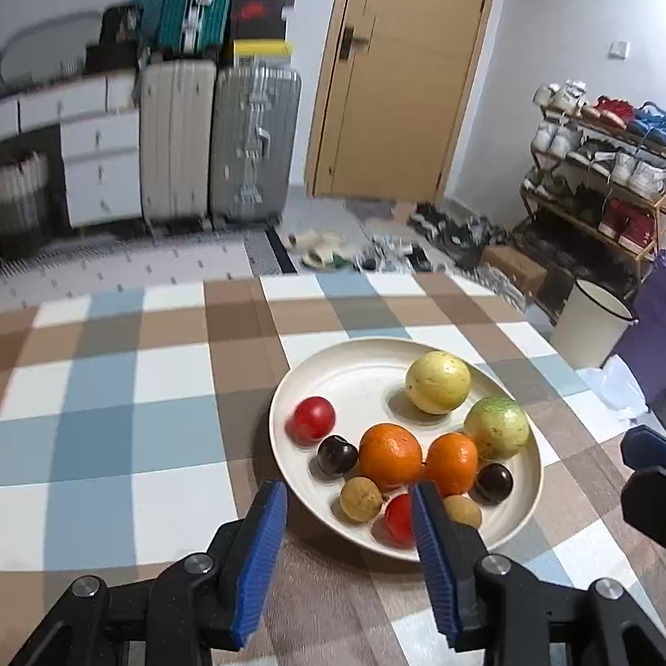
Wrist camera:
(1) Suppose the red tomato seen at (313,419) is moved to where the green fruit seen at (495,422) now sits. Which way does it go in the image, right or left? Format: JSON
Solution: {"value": "right"}
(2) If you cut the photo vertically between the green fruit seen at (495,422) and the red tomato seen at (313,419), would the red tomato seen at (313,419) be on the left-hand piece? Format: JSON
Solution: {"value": "yes"}
